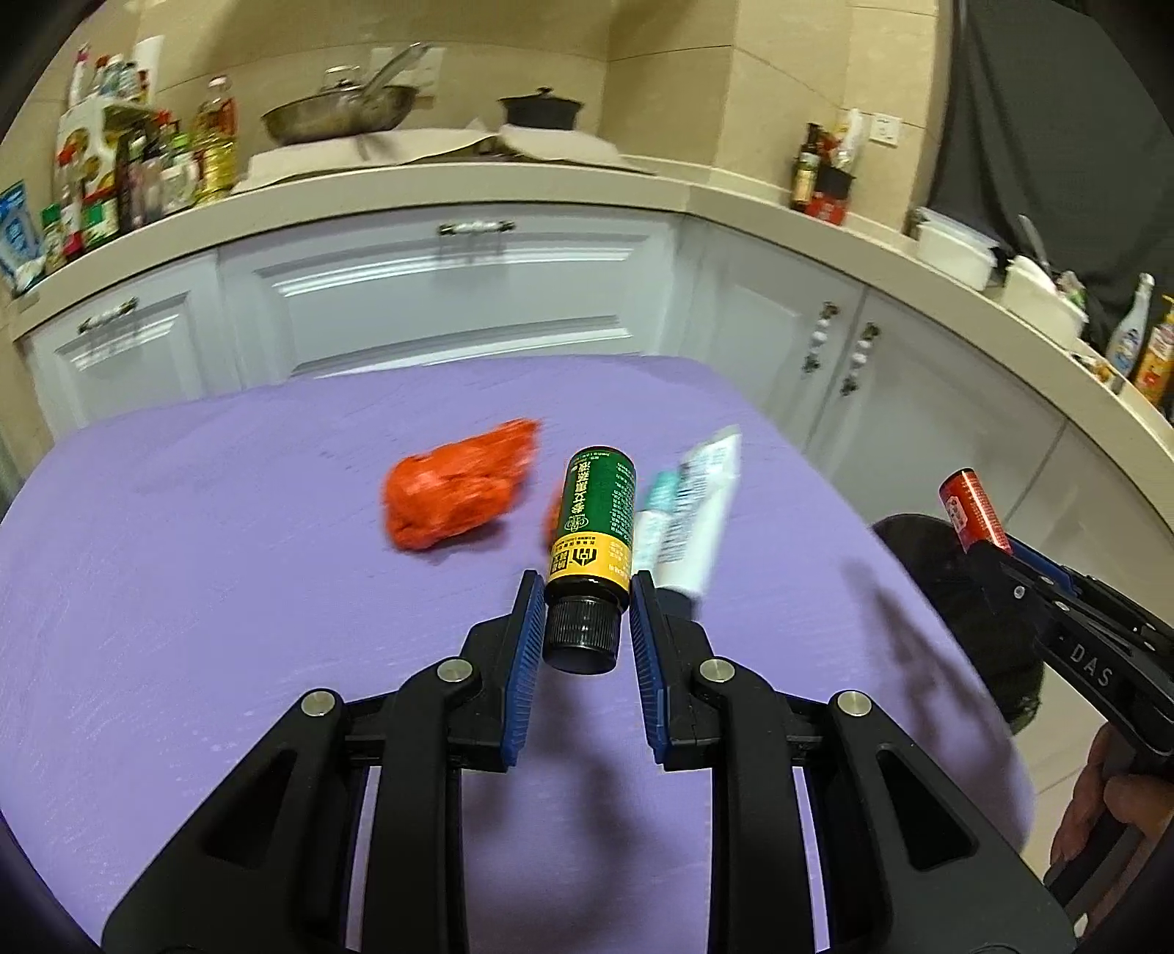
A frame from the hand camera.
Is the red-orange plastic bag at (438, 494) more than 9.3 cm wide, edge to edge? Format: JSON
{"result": false}
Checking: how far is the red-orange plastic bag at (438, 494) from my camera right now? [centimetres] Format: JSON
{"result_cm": 20.9}
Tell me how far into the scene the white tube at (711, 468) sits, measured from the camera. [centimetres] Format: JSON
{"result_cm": 25.3}
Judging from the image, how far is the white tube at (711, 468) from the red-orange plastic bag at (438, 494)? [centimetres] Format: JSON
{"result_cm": 14.9}
